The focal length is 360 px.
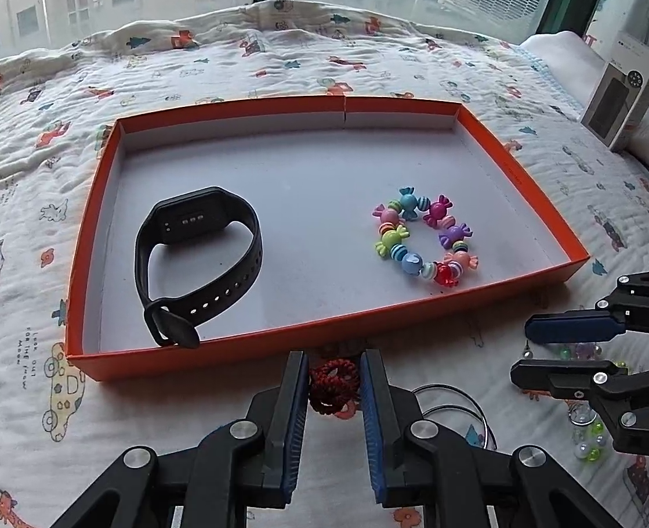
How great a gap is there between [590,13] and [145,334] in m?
0.962

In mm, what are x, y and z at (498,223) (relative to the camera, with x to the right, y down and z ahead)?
(128, -30, 240)

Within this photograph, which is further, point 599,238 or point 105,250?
point 599,238

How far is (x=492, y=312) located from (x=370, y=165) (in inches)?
5.44

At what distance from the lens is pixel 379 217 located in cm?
22.6

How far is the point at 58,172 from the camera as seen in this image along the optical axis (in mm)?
222

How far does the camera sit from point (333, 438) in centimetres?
14.3

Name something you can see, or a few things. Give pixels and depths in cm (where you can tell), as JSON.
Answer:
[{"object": "orange tray", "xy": [243, 352], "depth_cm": 14.8}, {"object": "red cord bracelet", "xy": [329, 383]}]

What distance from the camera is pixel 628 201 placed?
12.08 inches

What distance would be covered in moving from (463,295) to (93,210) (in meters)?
0.208

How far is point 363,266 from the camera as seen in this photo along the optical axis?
0.200 m

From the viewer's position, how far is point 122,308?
0.546 ft

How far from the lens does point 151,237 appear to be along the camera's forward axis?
17.7 centimetres

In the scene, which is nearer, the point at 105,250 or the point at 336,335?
the point at 336,335

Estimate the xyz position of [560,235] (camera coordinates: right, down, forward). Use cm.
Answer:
(16.8, -2.1, 21.4)

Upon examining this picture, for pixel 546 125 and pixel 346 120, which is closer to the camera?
pixel 346 120

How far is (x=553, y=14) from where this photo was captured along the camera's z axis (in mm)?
516

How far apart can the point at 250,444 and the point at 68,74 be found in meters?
0.468
